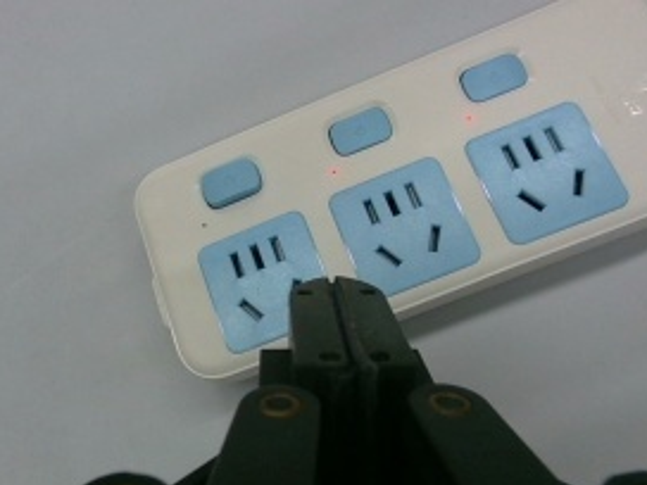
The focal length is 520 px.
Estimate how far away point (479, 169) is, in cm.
14.7
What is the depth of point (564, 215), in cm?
14.1
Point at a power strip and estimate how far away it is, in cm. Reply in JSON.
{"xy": [536, 139], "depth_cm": 14.6}
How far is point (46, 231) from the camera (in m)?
0.201
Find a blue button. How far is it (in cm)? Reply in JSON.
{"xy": [498, 77], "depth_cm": 15.1}
